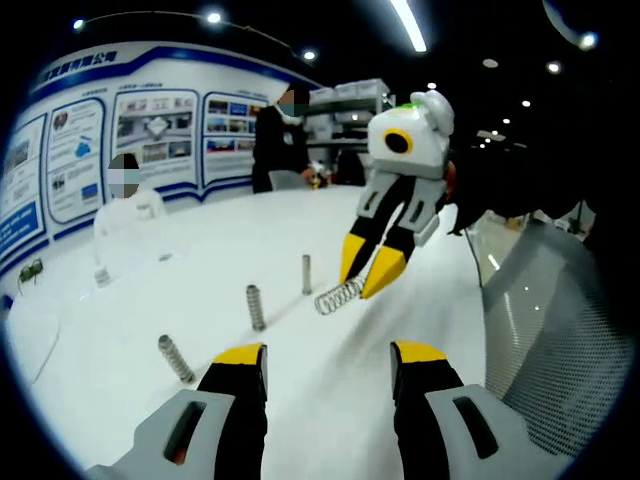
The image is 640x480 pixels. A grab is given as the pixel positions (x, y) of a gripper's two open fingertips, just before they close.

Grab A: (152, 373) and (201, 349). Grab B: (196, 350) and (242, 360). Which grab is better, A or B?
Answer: A

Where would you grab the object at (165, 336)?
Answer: [[162, 371], [192, 353]]

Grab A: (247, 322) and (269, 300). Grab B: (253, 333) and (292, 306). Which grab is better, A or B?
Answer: A

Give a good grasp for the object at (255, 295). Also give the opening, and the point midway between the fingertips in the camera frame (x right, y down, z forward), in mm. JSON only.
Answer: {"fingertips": [[239, 312], [271, 307]], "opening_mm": 37, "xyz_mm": [-77, 73, 221]}

